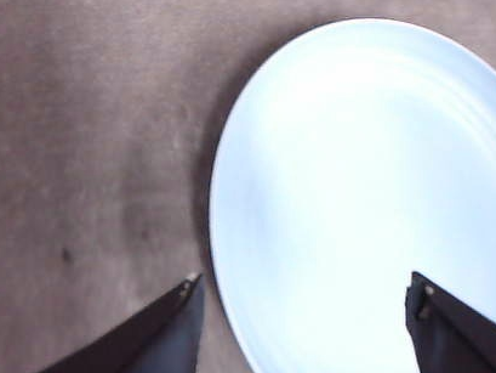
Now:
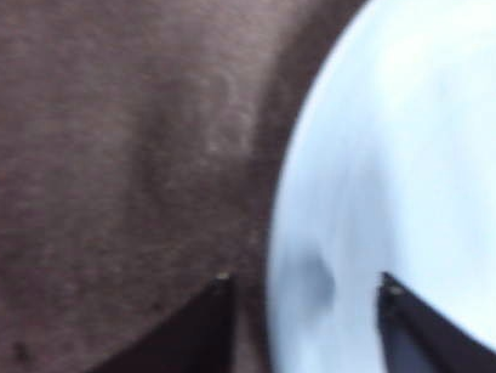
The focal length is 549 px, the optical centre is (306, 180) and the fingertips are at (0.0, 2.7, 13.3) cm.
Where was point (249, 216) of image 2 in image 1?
[199, 185]
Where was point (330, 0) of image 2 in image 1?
[247, 65]
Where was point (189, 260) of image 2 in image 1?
[164, 207]
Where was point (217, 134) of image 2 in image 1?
[180, 137]
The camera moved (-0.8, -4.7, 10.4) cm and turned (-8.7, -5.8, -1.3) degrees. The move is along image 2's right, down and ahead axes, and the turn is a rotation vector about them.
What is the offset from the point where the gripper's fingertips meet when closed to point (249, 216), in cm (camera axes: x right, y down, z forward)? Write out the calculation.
Match in image 1: (199, 185)
Lens distortion: small
Without the rotation = (199, 185) rotated by (8.7, 5.8, 1.3) degrees = (256, 100)
Parallax in y = 100 - 216 = -116 px
Pixels from centre = 100 - 180 = -80 px
Depth = (focal length * move down - pixels from centre * move ahead) / parallax = (549 * (-4.7) - (-80) * 10.4) / (-116) = (-2580.3 - (-832)) / (-116) = -1748.3 / (-116) = 15.1 cm
Right of the camera = (x - centre x) * depth / focal length = (249 - 306) * 15.1 / 549 = -1.6 cm
Down from the camera = (y - centre y) * depth / focal length = (216 - 180) * 15.1 / 549 = 1.0 cm
Offset = (right, down, depth) - fingertips = (-1.6, 1.0, 15.1) - (0.0, 2.7, 13.3) = (-1.6, -1.7, 1.8) cm
Would closing now pinch that exact spot? no
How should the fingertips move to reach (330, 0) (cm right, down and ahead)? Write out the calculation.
Match in image 1: (247, 65)
Lens distortion: small
Without the rotation = (247, 65) rotated by (8.7, 5.8, 1.3) degrees = (305, -25)
Parallax in x = 305 - 330 = -25 px
Pixels from centre = 305 - 306 = -1 px
Depth = (focal length * move right - pixels from centre * move ahead) / parallax = (549 * (-0.8) - (-1) * 10.4) / (-25) = (-439.2 - (-10.4)) / (-25) = -428.8 / (-25) = 17.2 cm
Right of the camera = (x - centre x) * depth / focal length = (330 - 306) * 17.2 / 549 = 0.8 cm
Down from the camera = (y - centre y) * depth / focal length = (0 - 180) * 17.2 / 549 = -5.6 cm
Offset = (right, down, depth) - fingertips = (0.8, -5.6, 17.2) - (0.0, 2.7, 13.3) = (0.8, -8.3, 3.9) cm
Would closing now pinch that exact spot? no
